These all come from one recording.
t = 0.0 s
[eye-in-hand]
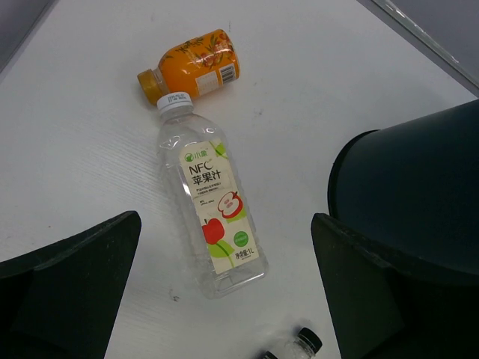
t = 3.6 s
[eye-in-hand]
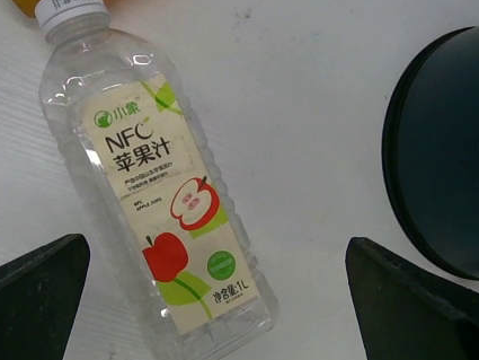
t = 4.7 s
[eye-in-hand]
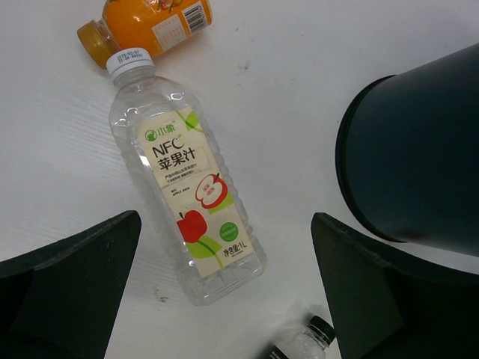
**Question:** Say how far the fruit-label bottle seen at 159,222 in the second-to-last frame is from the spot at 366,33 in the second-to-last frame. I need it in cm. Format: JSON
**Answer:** {"answer_cm": 24.8}

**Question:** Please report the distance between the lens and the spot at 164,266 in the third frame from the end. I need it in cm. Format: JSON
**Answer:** {"answer_cm": 35.7}

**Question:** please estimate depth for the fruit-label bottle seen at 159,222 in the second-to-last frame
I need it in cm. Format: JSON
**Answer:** {"answer_cm": 23.3}

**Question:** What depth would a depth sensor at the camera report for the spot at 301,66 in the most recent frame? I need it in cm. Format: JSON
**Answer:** {"answer_cm": 35.7}

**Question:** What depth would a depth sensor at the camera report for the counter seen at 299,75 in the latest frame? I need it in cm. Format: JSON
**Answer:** {"answer_cm": 35.6}

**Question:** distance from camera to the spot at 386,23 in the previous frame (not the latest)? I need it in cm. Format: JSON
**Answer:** {"answer_cm": 37.6}

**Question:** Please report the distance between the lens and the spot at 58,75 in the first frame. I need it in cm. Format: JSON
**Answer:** {"answer_cm": 34.0}

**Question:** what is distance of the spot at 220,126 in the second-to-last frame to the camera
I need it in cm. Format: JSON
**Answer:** {"answer_cm": 32.9}

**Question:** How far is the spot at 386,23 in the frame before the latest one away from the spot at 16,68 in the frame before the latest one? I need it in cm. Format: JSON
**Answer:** {"answer_cm": 29.1}

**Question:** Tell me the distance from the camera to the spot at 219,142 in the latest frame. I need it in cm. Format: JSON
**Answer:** {"answer_cm": 32.7}

